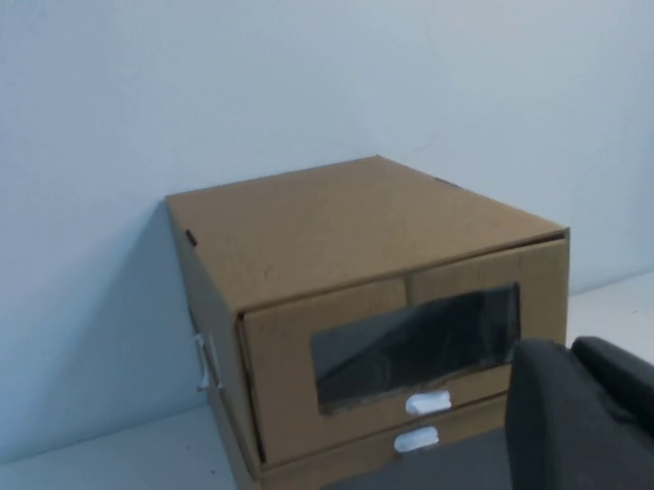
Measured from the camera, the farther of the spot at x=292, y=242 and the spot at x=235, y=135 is the spot at x=235, y=135.
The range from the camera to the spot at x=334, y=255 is 50.7 centimeters.
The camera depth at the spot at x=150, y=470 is 71.1 centimeters.
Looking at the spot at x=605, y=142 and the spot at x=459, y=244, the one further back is the spot at x=605, y=142.
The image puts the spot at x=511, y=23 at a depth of 80.6 centimeters.
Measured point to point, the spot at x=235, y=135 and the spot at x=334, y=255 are 28.8 centimeters apart.
